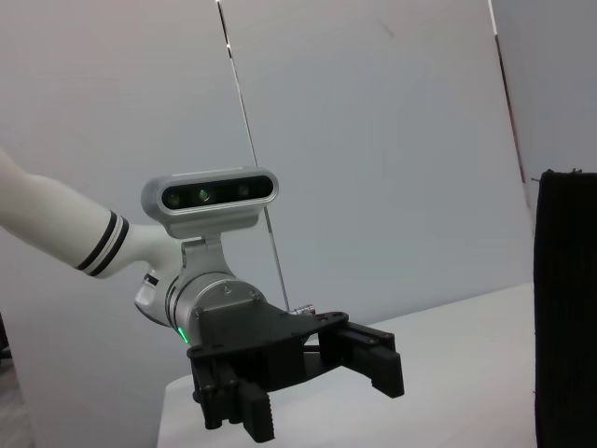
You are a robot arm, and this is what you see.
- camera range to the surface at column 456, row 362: 26.5 in.
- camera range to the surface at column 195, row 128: 32.6 in.
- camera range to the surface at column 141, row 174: 32.3 in.
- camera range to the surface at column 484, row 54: 34.6 in.
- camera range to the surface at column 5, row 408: 88.9 in.
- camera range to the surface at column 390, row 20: 33.5 in.
